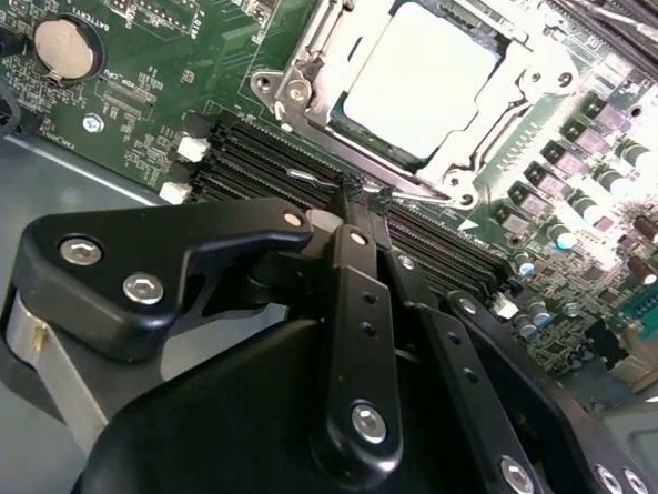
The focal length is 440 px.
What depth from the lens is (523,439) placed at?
94 millimetres

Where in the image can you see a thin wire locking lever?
(306,175)

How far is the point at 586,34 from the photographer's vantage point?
150 millimetres

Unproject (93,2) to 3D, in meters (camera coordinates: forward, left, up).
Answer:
(0.146, 0.081, 0.084)

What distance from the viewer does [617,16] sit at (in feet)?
0.48

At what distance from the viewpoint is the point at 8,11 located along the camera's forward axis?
0.15 m

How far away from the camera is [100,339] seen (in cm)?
6.8

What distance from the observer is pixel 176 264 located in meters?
0.08

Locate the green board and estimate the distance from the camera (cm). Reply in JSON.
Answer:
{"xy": [168, 63], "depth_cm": 15.7}

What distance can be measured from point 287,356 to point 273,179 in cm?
11.2

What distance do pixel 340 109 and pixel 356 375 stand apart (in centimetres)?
11.4

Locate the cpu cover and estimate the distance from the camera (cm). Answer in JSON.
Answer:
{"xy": [322, 57], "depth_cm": 14.9}

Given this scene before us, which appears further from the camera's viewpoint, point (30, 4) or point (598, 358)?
point (598, 358)

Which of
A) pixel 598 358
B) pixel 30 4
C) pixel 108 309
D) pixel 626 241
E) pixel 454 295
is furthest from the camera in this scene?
pixel 598 358

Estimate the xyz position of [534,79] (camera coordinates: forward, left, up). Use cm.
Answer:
(15.3, -7.2, 5.9)

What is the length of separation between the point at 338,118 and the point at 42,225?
0.11 m

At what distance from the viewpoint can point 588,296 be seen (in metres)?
0.21

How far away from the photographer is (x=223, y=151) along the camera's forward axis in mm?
169

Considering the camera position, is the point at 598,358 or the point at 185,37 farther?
the point at 598,358

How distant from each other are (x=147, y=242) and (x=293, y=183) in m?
0.10
